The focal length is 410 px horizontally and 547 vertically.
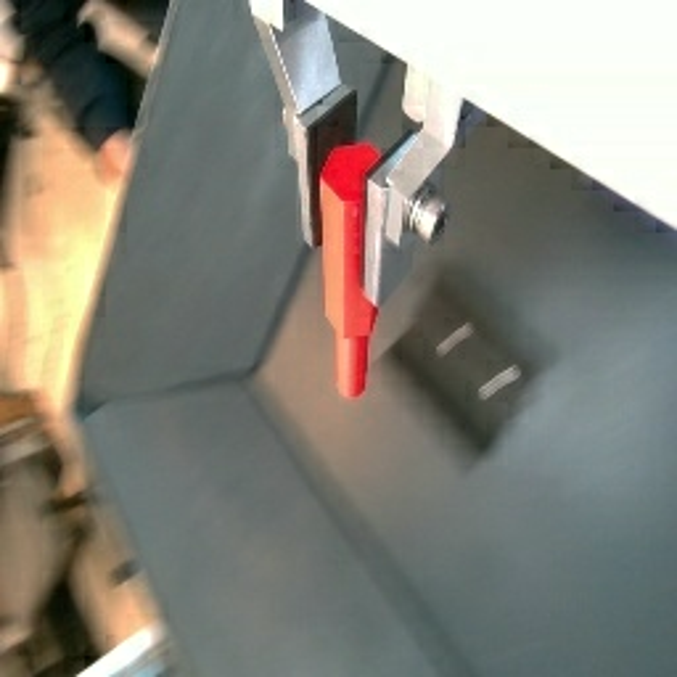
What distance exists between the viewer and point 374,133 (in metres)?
0.45

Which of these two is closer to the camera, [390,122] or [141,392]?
[390,122]

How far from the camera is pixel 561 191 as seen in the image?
35.3 centimetres

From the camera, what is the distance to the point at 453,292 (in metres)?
0.40

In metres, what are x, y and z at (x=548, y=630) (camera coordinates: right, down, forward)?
(0.193, 0.195, 0.362)

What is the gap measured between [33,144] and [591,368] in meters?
3.63

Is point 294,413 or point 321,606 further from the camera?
point 294,413

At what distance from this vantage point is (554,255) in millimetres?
357

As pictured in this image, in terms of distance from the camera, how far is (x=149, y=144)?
17.74 inches

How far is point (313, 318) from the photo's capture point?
502mm

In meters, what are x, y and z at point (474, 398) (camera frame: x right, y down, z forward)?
(0.136, 0.043, 0.389)

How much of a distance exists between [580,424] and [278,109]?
0.37 metres

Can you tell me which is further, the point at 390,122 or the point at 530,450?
the point at 390,122

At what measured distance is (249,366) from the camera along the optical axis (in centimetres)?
54.5

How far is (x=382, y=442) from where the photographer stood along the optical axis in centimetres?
45.2

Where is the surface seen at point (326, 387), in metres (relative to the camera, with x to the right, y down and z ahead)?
(-0.005, 0.044, 0.491)

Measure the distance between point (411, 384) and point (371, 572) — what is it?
169mm

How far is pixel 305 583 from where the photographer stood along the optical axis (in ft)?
1.45

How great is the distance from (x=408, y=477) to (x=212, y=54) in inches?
15.35

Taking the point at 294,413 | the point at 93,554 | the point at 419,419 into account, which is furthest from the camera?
the point at 93,554

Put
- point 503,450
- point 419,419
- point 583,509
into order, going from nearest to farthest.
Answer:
1. point 583,509
2. point 503,450
3. point 419,419

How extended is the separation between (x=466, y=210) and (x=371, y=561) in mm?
296

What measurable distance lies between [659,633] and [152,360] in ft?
1.81
